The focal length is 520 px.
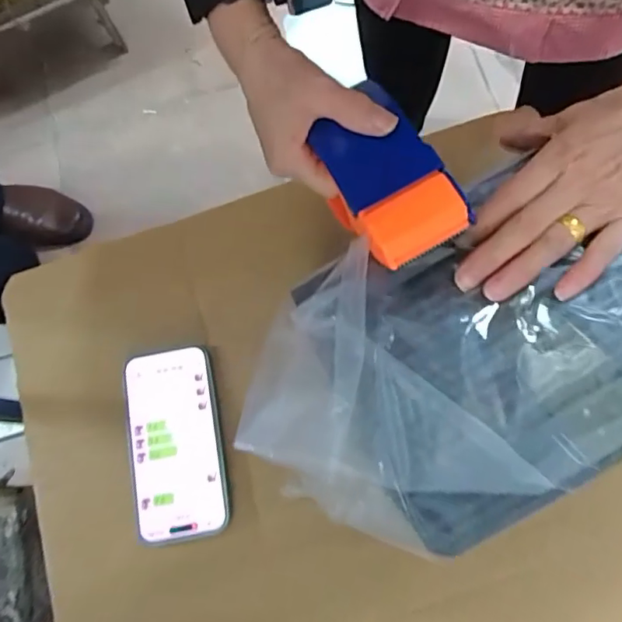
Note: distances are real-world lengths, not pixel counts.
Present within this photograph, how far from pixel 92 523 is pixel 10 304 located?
213mm

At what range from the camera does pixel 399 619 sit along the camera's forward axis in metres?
0.414

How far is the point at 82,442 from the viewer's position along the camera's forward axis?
0.449 meters

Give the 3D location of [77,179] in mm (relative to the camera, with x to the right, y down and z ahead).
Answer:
(-424, -238, 935)

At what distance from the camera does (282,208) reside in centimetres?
52.7

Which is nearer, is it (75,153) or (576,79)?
(576,79)

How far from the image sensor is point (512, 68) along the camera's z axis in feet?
3.064

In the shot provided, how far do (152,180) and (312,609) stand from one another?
761mm

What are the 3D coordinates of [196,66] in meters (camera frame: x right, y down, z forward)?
(-0.224, -0.477, 1.005)

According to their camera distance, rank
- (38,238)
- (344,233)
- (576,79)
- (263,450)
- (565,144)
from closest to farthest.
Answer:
(263,450) < (565,144) < (344,233) < (576,79) < (38,238)

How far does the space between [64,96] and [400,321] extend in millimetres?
963

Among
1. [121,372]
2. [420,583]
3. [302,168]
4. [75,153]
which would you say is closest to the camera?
[302,168]

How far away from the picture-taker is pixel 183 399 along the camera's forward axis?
447mm

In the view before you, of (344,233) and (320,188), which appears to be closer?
(320,188)

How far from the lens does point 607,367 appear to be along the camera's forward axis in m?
0.288

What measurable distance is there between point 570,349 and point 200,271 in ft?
1.070

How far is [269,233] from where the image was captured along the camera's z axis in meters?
0.522

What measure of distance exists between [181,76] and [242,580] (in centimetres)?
90.2

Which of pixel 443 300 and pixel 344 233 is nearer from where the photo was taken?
pixel 443 300

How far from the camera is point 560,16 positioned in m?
0.457

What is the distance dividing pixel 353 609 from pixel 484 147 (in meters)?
0.434

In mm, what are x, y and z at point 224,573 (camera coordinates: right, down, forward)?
(-71, 216, 423)

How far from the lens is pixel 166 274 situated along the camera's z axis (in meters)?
0.483
